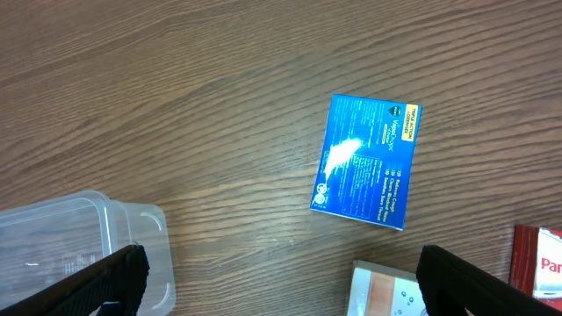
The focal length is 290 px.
### Measure how far the red packet at (x=540, y=258) and the blue box at (x=369, y=162) are from each other.
0.148 m

### In the real world, how wide is the blue box?
0.081 m

### What's the depth of the red packet in this frame?
0.220 m

